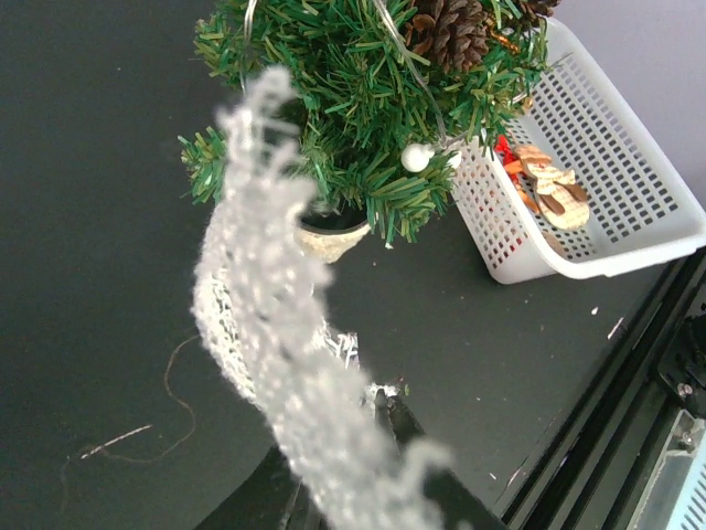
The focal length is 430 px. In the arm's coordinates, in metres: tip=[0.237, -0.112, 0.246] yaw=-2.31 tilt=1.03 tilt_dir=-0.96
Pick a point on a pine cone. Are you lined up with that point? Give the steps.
Pine cone: at (447, 28)
Going straight down, the gripper lands at: (238, 490)
Gap right in the picture ≈ 0.033 m
Gap up in the picture ≈ 0.155 m
Picture right, in the arm's axes = (cos(yaw), sin(yaw)) = (cos(-2.31), sin(-2.31)) = (-0.674, -0.739)
Picture up, in the arm's axes = (-sin(yaw), cos(yaw)) = (0.739, -0.674)
Move = gap right × picture right + gap up × picture up = 0.033 × (-0.674, -0.739) + 0.155 × (0.739, -0.674) = (0.092, -0.129) m
Goal = tip + move = (0.237, -0.112) + (0.092, -0.129) = (0.329, -0.241) m
Distance to move = √(0.092² + (-0.129)²) = 0.158 m
Lined up (within 0.02 m)? 0.158 ≥ 0.02, so no
